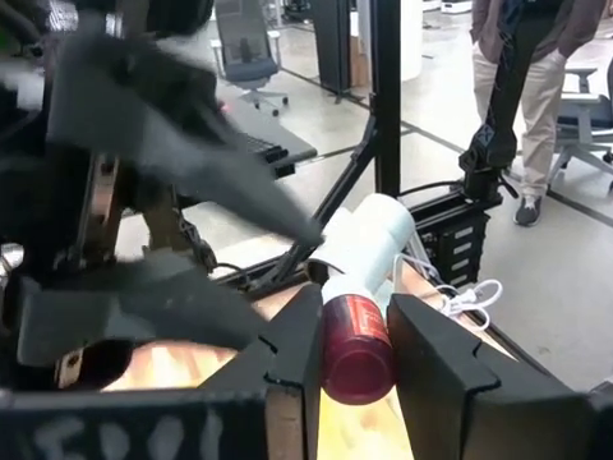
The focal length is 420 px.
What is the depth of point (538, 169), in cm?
215.7
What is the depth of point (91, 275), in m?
0.134
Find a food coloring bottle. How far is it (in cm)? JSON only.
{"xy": [355, 348], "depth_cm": 9.3}
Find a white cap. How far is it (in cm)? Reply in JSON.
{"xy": [367, 240], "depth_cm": 57.3}
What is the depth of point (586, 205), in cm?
232.4
